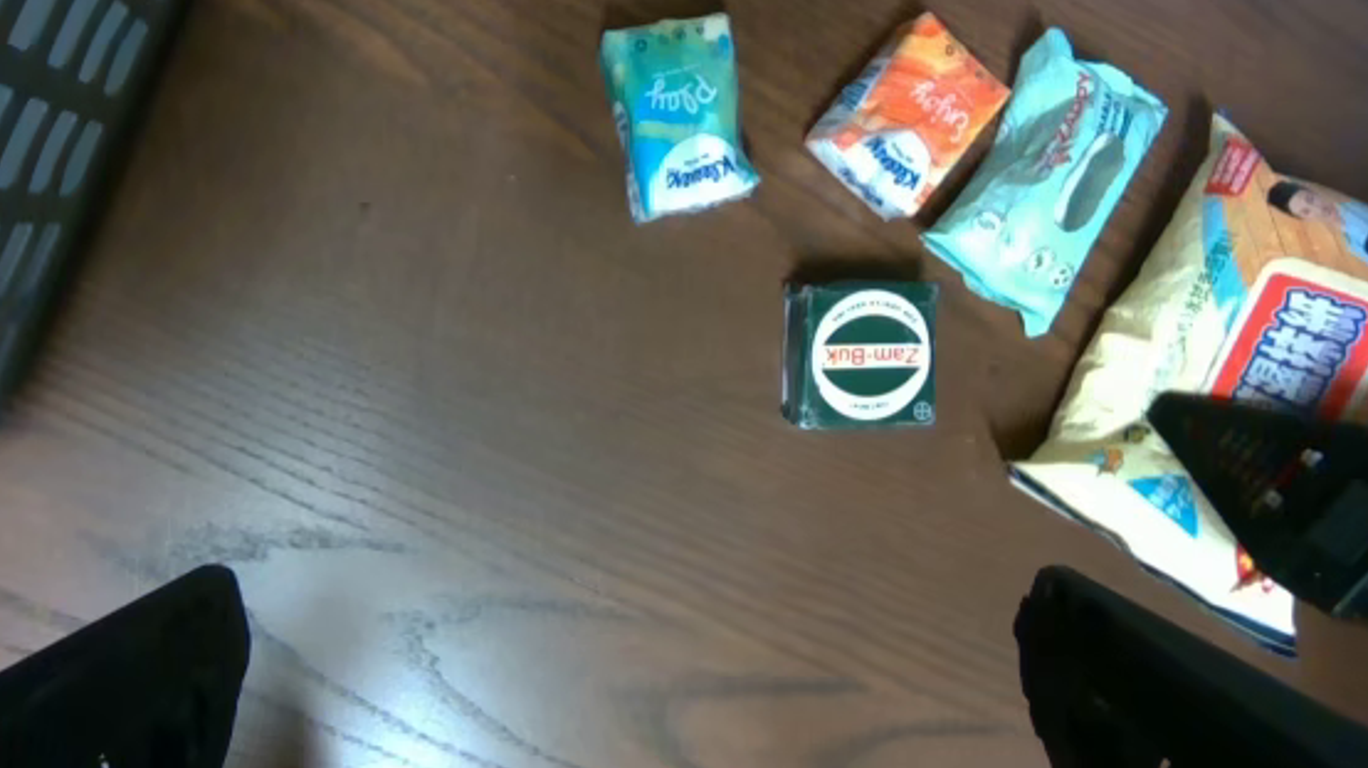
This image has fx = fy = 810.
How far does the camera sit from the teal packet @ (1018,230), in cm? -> Approx. 34.0 cm
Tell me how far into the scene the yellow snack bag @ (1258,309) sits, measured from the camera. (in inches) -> Approx. 13.7 in
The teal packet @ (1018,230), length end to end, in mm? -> Approx. 114 mm
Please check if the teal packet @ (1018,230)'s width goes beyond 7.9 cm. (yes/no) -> No
